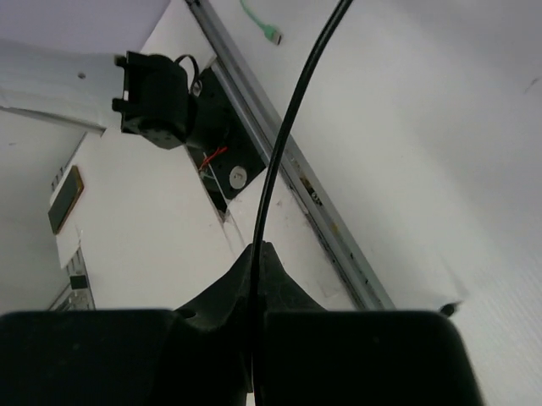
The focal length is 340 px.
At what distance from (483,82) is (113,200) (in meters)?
0.618

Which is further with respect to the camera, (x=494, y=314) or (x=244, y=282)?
(x=494, y=314)

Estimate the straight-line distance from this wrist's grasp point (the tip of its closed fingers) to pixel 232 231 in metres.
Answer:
0.295

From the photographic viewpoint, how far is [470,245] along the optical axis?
267 mm

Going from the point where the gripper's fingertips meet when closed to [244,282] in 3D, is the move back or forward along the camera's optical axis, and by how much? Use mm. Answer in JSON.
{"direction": "back", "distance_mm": 52}

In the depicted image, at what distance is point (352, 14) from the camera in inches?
13.81

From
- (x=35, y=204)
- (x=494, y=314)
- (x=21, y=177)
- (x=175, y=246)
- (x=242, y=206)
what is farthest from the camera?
(x=35, y=204)

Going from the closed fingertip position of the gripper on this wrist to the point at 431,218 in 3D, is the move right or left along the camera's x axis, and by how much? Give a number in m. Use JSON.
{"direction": "right", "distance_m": 0.142}

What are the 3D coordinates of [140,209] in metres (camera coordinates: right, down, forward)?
(-0.231, 0.007, 0.581)

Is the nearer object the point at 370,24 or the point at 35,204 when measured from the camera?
the point at 370,24

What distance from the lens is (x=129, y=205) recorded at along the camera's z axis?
1.983 ft

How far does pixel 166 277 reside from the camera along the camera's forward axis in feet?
1.703

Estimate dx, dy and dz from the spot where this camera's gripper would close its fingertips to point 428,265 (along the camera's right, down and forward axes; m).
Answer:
(0.139, 0.032, 0.136)

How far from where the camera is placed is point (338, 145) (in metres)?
0.350

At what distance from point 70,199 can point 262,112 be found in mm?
560

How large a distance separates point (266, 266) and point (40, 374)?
8.4 cm

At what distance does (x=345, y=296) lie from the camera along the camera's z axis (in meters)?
0.330

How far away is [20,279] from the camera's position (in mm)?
998

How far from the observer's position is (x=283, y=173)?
393 millimetres

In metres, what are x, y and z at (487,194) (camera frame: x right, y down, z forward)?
(0.170, -0.008, 0.262)

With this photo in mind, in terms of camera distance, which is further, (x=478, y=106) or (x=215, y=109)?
(x=215, y=109)

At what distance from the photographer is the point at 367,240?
321 mm

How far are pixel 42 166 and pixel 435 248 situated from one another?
0.843 metres

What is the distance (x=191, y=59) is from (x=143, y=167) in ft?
0.664

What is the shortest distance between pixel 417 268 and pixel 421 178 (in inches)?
3.11

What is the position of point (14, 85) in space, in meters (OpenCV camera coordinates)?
(-0.231, -0.107, 0.296)

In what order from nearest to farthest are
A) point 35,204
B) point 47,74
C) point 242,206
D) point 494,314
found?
point 494,314 → point 47,74 → point 242,206 → point 35,204
